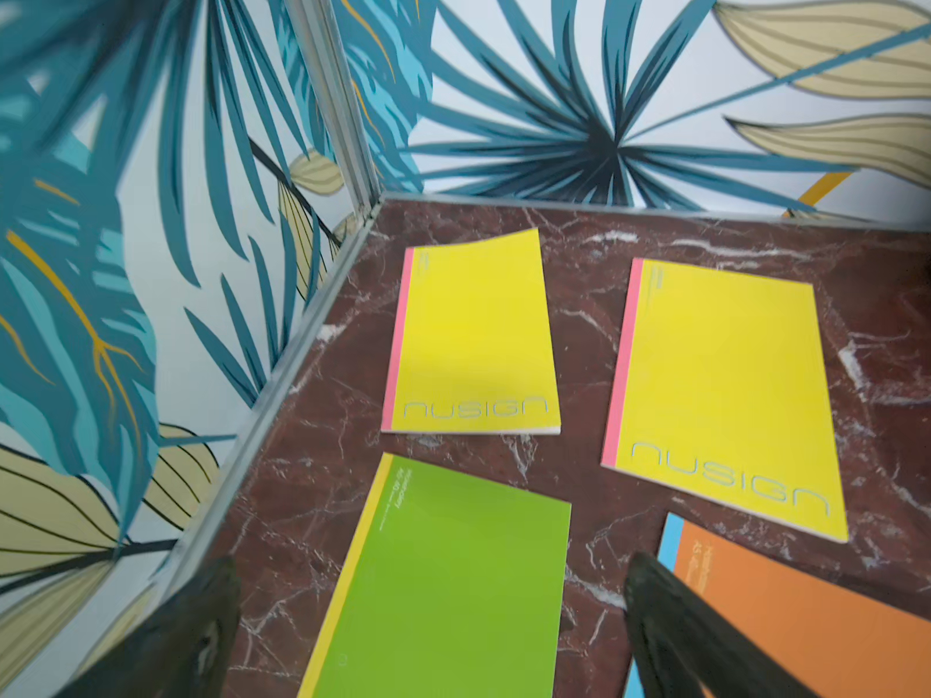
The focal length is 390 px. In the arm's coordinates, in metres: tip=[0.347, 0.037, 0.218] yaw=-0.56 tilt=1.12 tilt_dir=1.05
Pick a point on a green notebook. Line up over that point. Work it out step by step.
Green notebook: pixel (446, 591)
Where the gripper would land: (458, 625)
Offset right in the picture ≈ -0.007 m
Offset up in the picture ≈ 0.018 m
Picture right, in the arm's axes = (cos(yaw), sin(yaw)) = (cos(-0.56), sin(-0.56)) = (0.847, -0.531)
Picture up, in the arm's axes = (-sin(yaw), cos(yaw)) = (0.531, 0.847)
Move = offset right × picture right + offset up × picture up = -0.007 × (0.847, -0.531) + 0.018 × (0.531, 0.847) = (0.004, 0.019) m
Goal = tip + move = (0.347, 0.037) + (0.004, 0.019) = (0.351, 0.056) m
Distance to move = √(0.004² + 0.019²) = 0.019 m
Lined up before the move (within 0.02 m)? 0.019 < 0.02, so yes
